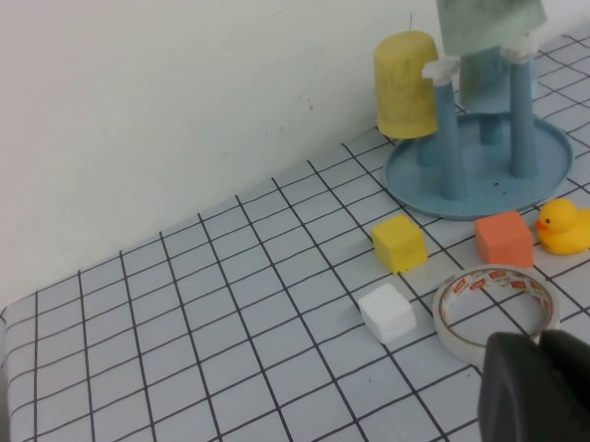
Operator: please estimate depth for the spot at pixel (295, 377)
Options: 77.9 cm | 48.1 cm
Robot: 48.1 cm
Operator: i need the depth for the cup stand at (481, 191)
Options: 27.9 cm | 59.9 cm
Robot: 59.9 cm
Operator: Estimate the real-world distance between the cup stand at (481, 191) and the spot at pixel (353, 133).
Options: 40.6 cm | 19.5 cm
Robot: 19.5 cm
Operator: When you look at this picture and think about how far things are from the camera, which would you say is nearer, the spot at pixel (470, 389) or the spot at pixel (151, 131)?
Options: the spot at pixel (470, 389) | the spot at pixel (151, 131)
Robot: the spot at pixel (470, 389)
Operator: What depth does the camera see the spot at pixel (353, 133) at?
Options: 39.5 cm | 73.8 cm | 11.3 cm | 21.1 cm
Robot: 73.8 cm
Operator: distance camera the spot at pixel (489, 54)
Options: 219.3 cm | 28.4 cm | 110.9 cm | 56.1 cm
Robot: 56.1 cm
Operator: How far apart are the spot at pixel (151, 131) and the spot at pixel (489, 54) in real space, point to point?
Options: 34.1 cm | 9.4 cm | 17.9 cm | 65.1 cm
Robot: 34.1 cm
